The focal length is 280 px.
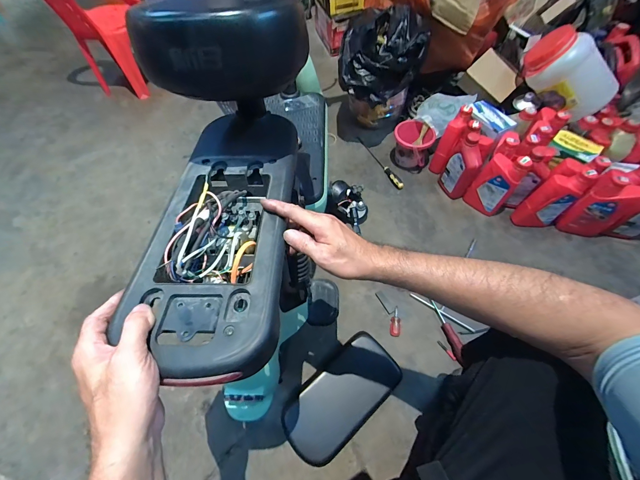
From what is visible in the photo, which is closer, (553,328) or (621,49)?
(553,328)

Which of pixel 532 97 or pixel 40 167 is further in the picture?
pixel 40 167

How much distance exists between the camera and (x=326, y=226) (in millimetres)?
331

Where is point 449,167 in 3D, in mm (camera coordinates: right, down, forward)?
(479, -267, 1025)

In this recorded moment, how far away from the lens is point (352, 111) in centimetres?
132.6

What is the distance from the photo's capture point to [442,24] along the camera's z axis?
40.67 inches

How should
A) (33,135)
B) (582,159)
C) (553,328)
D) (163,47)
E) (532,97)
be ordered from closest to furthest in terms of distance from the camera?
(553,328) < (163,47) < (582,159) < (532,97) < (33,135)

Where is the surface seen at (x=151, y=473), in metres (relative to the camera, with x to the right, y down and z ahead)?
(-0.144, 0.200, 0.237)

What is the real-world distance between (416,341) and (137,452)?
0.717 meters

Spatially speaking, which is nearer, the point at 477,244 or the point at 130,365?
the point at 130,365

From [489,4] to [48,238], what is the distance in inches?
71.80

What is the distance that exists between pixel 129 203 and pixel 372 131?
1.107 meters

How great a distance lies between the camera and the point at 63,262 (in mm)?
971

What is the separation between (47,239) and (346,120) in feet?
4.333

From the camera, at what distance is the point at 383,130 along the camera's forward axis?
134.6cm

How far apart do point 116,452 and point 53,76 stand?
2.422 m

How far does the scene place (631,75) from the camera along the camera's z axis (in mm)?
1259

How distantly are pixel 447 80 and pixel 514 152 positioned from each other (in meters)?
0.524

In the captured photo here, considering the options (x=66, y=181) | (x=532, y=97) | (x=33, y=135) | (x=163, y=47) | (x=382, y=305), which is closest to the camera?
(x=163, y=47)

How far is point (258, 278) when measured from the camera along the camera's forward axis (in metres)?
0.303

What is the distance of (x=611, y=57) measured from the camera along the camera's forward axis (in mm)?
1214

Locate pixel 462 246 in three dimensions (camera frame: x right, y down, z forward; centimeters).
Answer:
(48.1, 2.3, 93.4)

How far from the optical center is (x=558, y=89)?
97.9 centimetres
